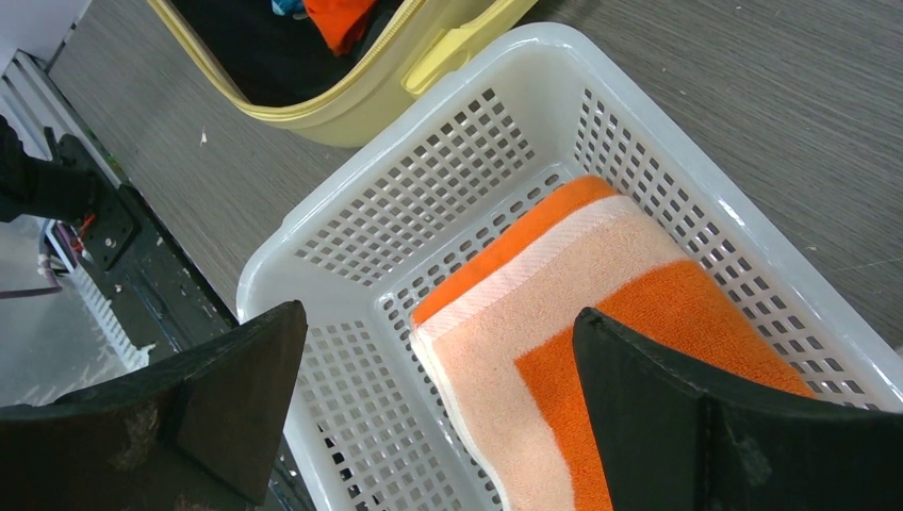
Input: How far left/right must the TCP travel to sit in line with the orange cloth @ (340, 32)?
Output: Left by 8.4 cm.
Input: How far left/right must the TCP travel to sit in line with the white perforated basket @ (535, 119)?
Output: Right by 6.0 cm.
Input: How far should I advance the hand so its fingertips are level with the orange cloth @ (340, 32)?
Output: 30.7 cm.
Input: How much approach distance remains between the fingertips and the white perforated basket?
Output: 17.3 cm.
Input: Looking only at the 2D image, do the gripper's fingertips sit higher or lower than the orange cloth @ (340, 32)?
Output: Lower.
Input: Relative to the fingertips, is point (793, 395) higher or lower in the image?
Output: Lower.
